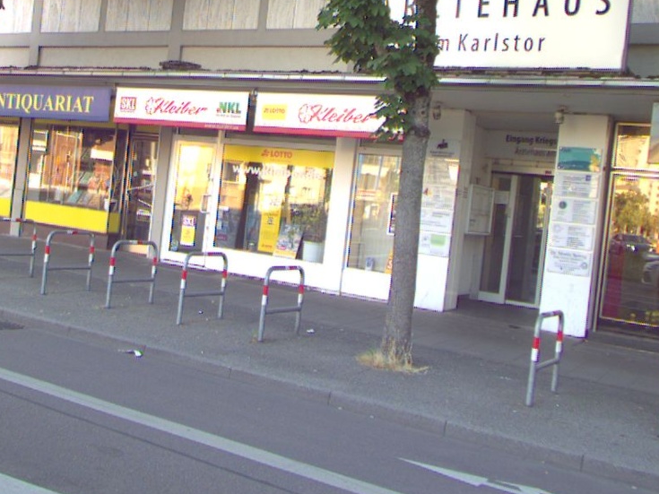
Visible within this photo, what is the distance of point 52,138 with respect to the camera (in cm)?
1766

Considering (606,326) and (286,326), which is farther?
(606,326)

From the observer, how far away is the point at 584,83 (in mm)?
10908

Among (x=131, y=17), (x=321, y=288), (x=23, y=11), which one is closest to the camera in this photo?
(x=321, y=288)

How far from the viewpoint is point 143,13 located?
16.1 m

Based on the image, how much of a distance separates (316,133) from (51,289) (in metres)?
4.30

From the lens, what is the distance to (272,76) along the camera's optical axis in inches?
500

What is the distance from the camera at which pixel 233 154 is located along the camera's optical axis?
15.3 meters

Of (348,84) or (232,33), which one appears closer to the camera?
(348,84)

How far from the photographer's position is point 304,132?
506 inches

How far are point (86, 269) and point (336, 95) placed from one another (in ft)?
15.6

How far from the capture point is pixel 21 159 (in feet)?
57.0

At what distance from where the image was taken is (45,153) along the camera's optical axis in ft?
58.4

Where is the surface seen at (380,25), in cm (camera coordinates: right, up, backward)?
(48, 211, -891)

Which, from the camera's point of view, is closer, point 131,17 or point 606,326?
point 606,326

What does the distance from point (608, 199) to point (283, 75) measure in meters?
4.76

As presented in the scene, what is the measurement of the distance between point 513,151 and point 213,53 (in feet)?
17.4

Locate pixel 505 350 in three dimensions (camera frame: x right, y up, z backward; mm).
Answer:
(2038, -1179, -11215)

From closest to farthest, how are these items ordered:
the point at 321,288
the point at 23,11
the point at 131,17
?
the point at 321,288
the point at 131,17
the point at 23,11

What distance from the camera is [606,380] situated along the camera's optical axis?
399 inches

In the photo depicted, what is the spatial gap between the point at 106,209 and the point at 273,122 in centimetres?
810

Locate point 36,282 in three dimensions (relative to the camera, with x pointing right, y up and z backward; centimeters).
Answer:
(-400, -49, -1168)

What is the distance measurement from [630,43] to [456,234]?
380 centimetres
